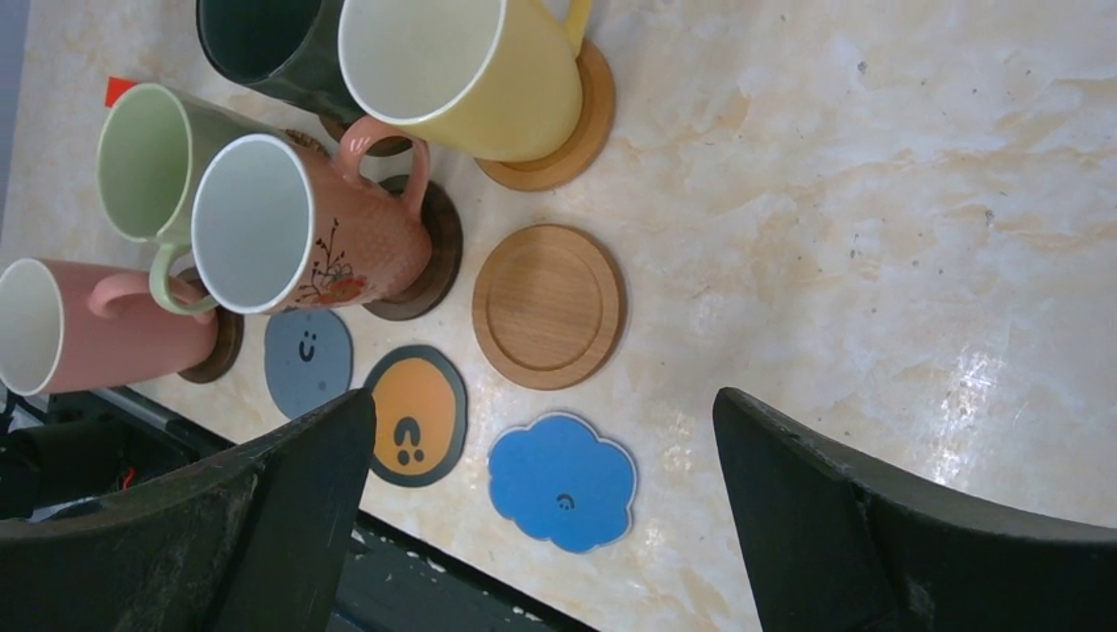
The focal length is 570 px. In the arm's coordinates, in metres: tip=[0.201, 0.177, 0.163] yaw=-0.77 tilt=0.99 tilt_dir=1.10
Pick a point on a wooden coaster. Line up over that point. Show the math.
Wooden coaster: pixel (548, 292)
Going straight down, the gripper lands at: (674, 377)
Error right in the image ~ -0.067 m
Error up in the image ~ 0.045 m
Image right, in the arm's axes = (cos(yaw), sin(yaw)) = (cos(-0.77), sin(-0.77)) = (0.718, -0.696)
Image up, in the arm's axes = (-sin(yaw), cos(yaw)) = (0.696, 0.718)
Move = error right * image right + error up * image up = -0.067 * (0.718, -0.696) + 0.045 * (0.696, 0.718) = (-0.017, 0.079) m
Goal = tip + move = (0.201, 0.177) + (-0.017, 0.079) = (0.184, 0.256) m
Distance to move = sqrt((-0.017)**2 + 0.079**2) = 0.081 m
Lined up before moving (within 0.02 m)? 0.081 >= 0.02, so no
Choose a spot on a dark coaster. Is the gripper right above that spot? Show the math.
Dark coaster: pixel (405, 306)
Going straight down, the gripper lands at: (674, 377)
Error right in the image ~ -0.164 m
Error up in the image ~ 0.040 m
Image right, in the arm's axes = (cos(yaw), sin(yaw)) = (cos(-0.77), sin(-0.77)) = (0.718, -0.696)
Image up, in the arm's axes = (-sin(yaw), cos(yaw)) = (0.696, 0.718)
Move = error right * image right + error up * image up = -0.164 * (0.718, -0.696) + 0.040 * (0.696, 0.718) = (-0.090, 0.143) m
Goal = tip + move = (0.201, 0.177) + (-0.090, 0.143) = (0.111, 0.320) m
Distance to move = sqrt((-0.090)**2 + 0.143**2) = 0.169 m
Lined up (within 0.02 m)? 0.169 >= 0.02, so no
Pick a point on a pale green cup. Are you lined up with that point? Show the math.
Pale green cup: pixel (169, 131)
Going straight down, the gripper lands at: (674, 377)
Error right in the image ~ -0.291 m
Error up in the image ~ 0.147 m
Image right, in the arm's axes = (cos(yaw), sin(yaw)) = (cos(-0.77), sin(-0.77)) = (0.718, -0.696)
Image up, in the arm's axes = (-sin(yaw), cos(yaw)) = (0.696, 0.718)
Move = error right * image right + error up * image up = -0.291 * (0.718, -0.696) + 0.147 * (0.696, 0.718) = (-0.107, 0.308) m
Goal = tip + move = (0.201, 0.177) + (-0.107, 0.308) = (0.094, 0.485) m
Distance to move = sqrt((-0.107)**2 + 0.308**2) = 0.326 m
Lined up (within 0.02 m)? 0.326 >= 0.02, so no
